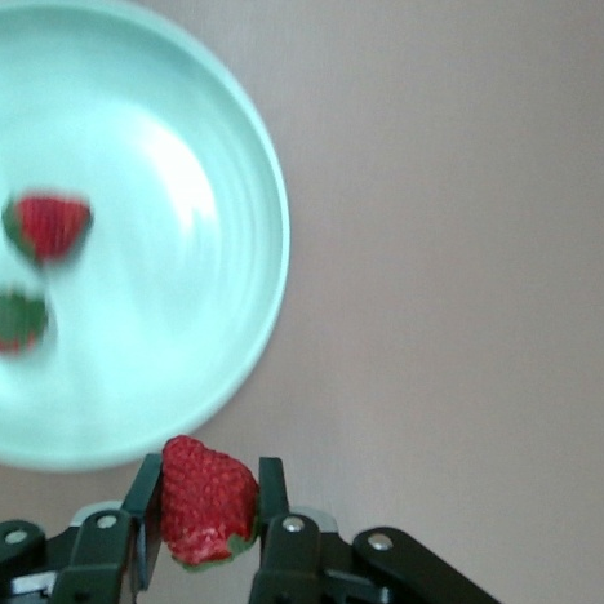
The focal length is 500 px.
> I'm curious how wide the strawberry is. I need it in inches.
1.0 in
